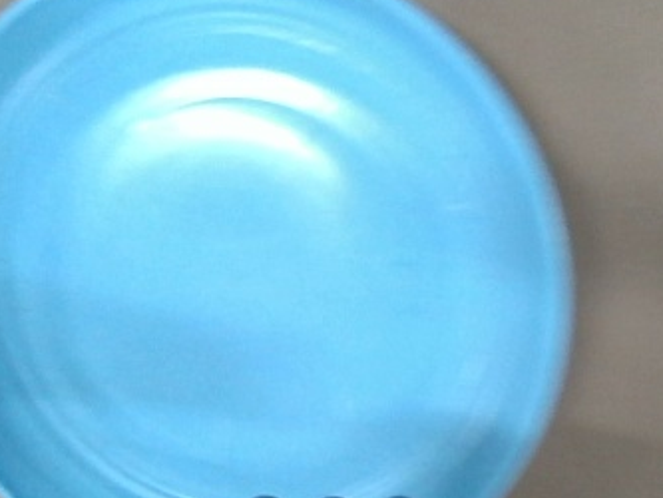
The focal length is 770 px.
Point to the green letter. no green letter in this image
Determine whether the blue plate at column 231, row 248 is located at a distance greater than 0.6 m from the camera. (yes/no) no
